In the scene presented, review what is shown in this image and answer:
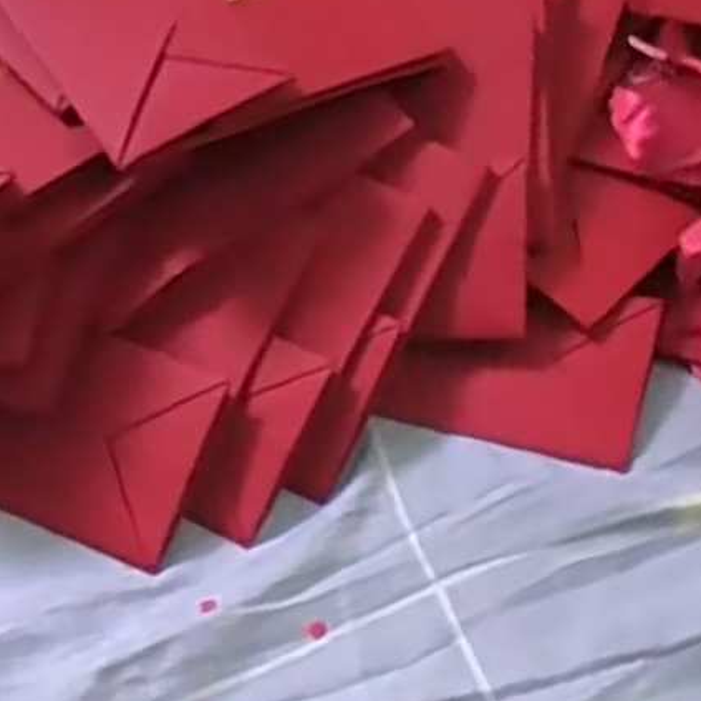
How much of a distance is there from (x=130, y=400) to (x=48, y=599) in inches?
2.82

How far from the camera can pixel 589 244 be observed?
0.442m

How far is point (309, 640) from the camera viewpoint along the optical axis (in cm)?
37.2

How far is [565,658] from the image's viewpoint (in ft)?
1.175

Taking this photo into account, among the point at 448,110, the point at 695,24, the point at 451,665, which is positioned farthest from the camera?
the point at 695,24

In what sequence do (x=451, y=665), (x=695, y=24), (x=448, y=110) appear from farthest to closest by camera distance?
(x=695, y=24) → (x=448, y=110) → (x=451, y=665)

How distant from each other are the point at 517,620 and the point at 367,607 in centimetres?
5.0

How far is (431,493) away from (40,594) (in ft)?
0.444

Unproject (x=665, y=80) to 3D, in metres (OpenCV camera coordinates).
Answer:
(0.133, -0.114, 0.488)

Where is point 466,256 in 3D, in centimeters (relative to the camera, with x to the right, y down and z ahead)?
(4.3, -3.5, 42.8)

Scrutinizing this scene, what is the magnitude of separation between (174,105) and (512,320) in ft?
0.460

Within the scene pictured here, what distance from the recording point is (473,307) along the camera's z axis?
42.3 cm

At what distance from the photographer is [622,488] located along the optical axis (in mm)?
394

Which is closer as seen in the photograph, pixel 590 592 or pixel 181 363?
pixel 590 592

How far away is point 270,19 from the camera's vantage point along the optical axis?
445mm

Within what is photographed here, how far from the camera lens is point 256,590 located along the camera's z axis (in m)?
0.380

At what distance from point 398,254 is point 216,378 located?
8.0cm

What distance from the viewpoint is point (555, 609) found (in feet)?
1.218

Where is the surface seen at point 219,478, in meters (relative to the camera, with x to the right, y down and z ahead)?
(-0.045, 0.044, 0.403)

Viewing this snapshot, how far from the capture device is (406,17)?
0.464 meters

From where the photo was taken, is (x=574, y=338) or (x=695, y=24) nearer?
(x=574, y=338)

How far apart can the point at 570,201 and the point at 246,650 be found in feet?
0.692

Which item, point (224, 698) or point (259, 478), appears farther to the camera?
point (259, 478)
